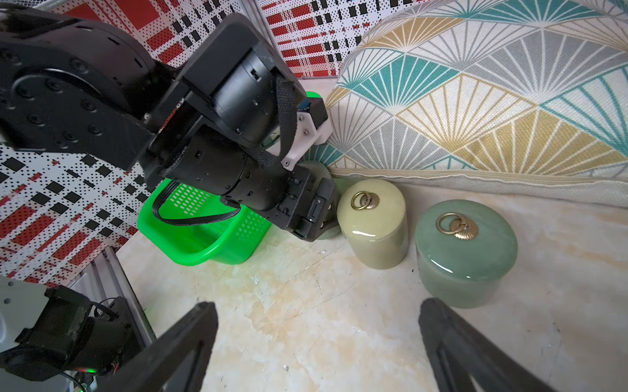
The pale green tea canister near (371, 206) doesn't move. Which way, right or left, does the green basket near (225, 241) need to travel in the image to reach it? right
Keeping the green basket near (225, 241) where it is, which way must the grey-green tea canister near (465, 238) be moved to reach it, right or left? left
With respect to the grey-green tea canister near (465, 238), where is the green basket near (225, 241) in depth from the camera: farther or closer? farther
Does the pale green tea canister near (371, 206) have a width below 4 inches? yes
